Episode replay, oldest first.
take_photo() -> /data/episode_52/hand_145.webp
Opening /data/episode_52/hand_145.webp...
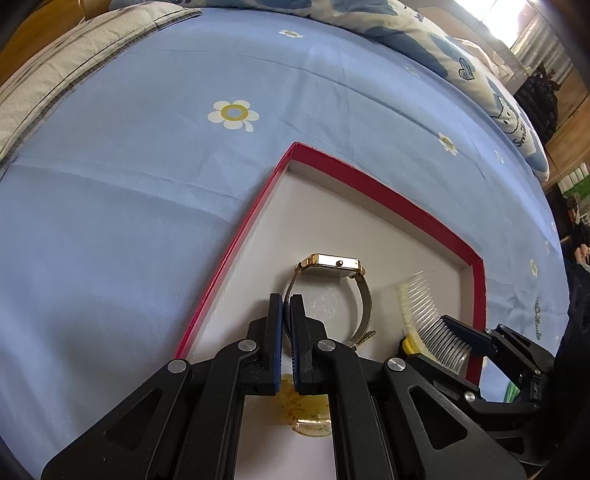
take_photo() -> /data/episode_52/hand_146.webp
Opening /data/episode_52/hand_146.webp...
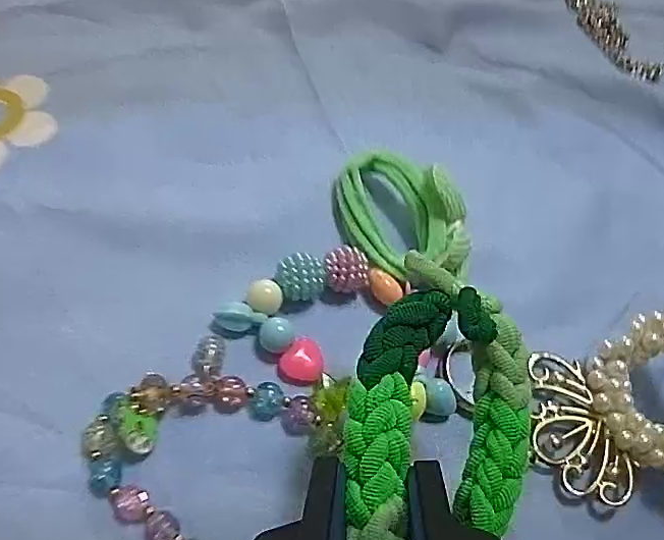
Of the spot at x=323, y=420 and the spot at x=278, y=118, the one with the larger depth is the spot at x=278, y=118.
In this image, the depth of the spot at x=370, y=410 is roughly 12.5 centimetres.
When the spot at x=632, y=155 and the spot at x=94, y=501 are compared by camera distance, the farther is the spot at x=632, y=155.
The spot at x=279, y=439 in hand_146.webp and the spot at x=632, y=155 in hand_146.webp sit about 20.2 centimetres from each other.
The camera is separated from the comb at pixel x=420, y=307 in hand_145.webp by 14.1 centimetres.
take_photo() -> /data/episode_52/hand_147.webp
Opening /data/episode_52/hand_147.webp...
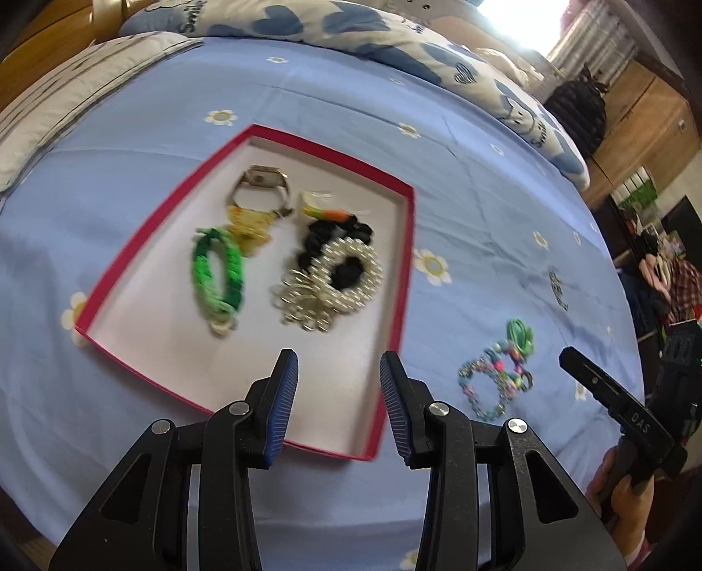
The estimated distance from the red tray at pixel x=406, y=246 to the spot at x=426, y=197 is 12.9 centimetres.
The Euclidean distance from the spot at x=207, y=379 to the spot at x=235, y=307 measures 5.3 centimetres.
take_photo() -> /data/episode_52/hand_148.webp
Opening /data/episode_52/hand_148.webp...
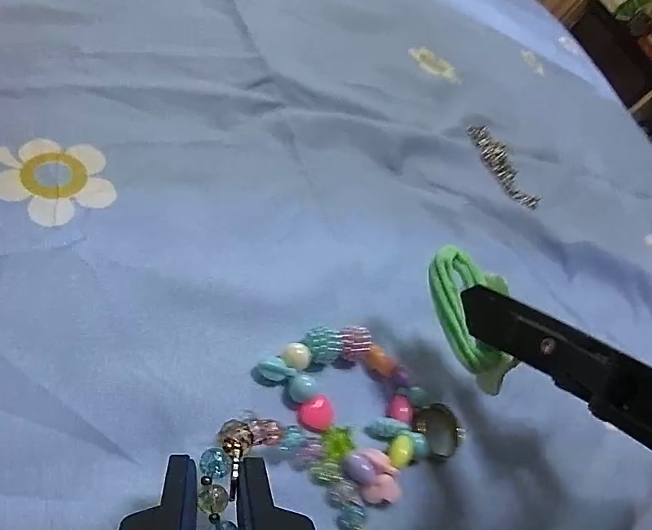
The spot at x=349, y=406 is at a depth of 17.4 centimetres.
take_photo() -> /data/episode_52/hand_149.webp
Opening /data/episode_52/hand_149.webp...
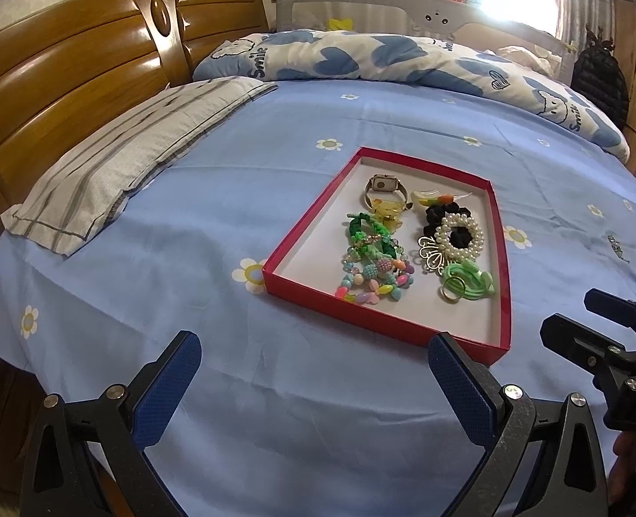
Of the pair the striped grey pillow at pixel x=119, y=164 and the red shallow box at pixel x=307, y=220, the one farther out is the striped grey pillow.
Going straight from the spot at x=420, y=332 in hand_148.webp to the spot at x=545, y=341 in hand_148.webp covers 7.2 centimetres.
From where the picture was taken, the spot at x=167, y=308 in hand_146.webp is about 16.6 centimetres away.
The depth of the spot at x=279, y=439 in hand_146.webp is 15.4 centimetres.
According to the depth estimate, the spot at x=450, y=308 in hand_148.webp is 18.0 centimetres from the camera.
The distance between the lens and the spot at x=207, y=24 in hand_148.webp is 27.3 centimetres.
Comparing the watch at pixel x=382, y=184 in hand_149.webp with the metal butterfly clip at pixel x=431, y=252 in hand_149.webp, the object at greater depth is the watch.
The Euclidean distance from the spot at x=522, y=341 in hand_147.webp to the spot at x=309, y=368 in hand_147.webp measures 24.8 centimetres.
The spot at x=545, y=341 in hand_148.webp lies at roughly 14.9 centimetres from the camera.
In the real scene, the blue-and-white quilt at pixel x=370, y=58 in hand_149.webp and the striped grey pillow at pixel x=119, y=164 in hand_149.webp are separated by 82.5 centimetres, point to point.
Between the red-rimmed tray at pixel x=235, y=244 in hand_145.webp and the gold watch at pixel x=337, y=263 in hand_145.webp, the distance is 5.8 centimetres.
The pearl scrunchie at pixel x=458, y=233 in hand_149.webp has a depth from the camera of 26.8 centimetres.
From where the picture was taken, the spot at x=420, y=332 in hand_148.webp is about 21.3 centimetres away.
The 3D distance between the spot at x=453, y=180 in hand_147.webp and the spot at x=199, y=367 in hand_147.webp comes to 42.6 centimetres.
